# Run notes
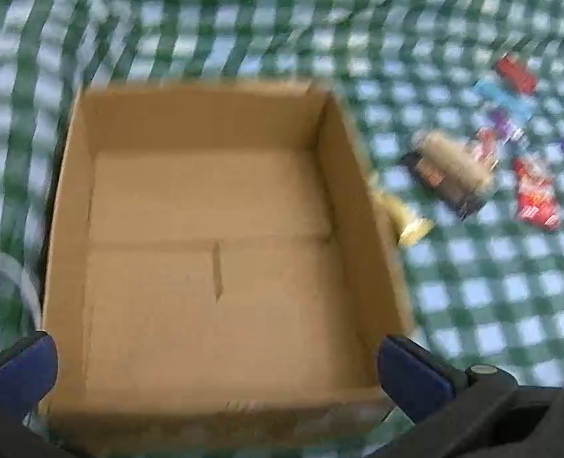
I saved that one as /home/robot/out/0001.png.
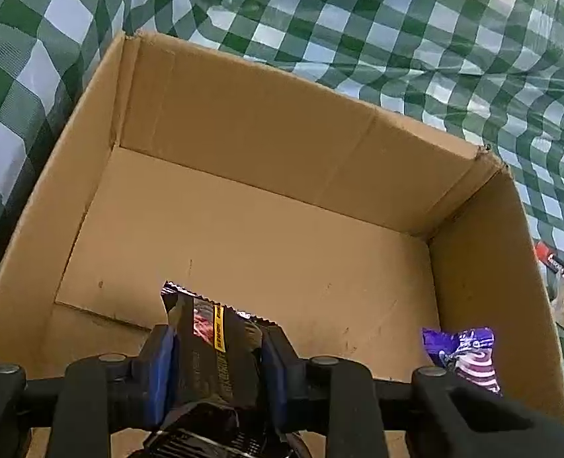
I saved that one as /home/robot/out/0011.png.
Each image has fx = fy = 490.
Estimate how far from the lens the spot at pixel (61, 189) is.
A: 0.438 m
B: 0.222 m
B
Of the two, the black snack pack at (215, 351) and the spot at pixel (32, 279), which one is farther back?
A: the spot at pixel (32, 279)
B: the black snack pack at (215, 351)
A
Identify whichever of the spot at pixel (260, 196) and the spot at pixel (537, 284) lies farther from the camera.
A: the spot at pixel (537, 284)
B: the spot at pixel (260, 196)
B
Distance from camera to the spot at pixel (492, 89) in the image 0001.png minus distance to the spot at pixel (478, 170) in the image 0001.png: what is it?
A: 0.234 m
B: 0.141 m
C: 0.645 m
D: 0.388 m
B
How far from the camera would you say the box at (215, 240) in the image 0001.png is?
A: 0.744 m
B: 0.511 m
B
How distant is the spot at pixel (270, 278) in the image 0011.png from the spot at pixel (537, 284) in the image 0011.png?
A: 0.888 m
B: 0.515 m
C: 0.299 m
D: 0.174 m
D
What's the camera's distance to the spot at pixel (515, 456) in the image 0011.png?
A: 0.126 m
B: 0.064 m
B
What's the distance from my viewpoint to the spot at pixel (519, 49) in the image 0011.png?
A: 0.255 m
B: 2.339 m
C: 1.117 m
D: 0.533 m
D
